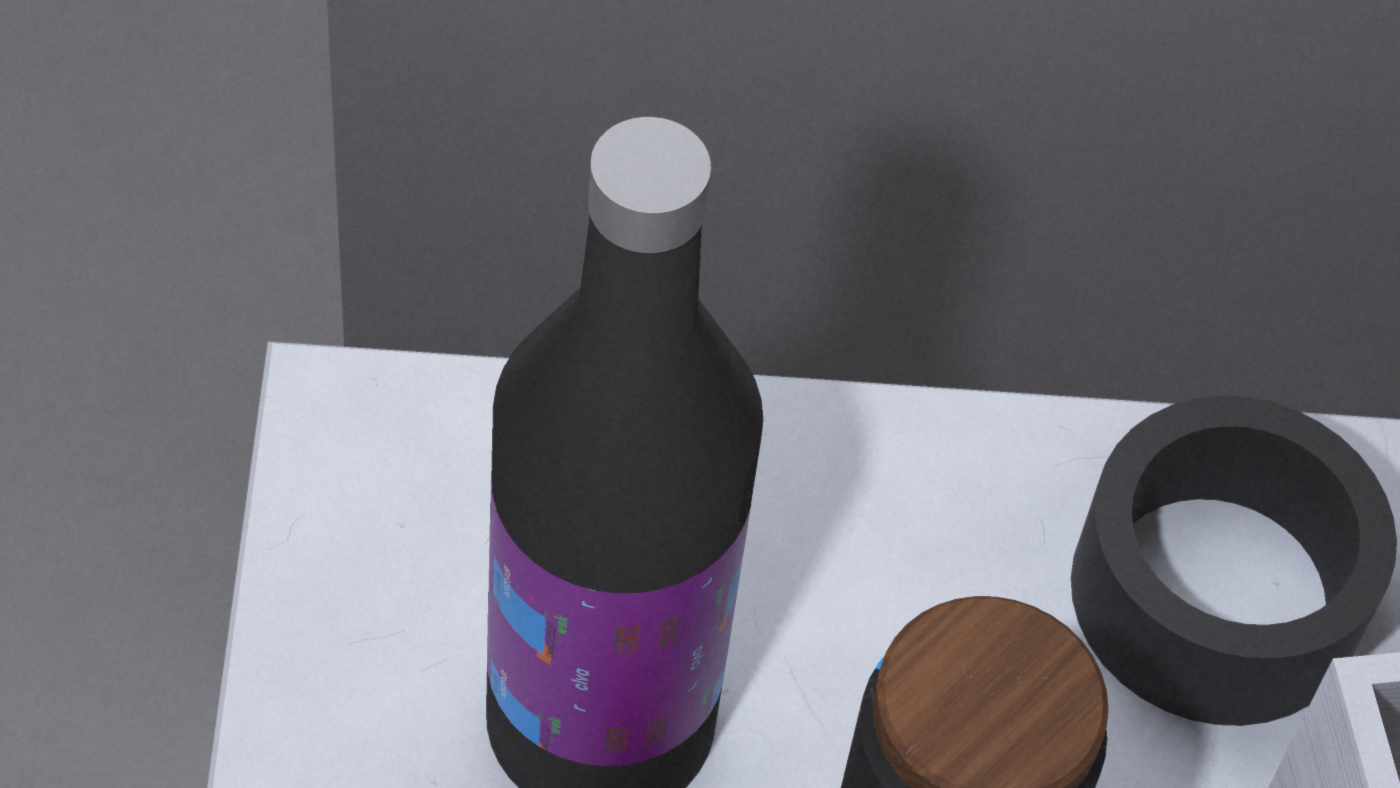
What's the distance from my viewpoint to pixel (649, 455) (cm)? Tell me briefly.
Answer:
About 84.2 cm from the camera.
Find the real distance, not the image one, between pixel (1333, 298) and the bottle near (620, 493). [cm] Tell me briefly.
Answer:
That's roughly 74.4 cm.
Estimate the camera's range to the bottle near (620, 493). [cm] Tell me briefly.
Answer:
Approximately 84.9 cm.
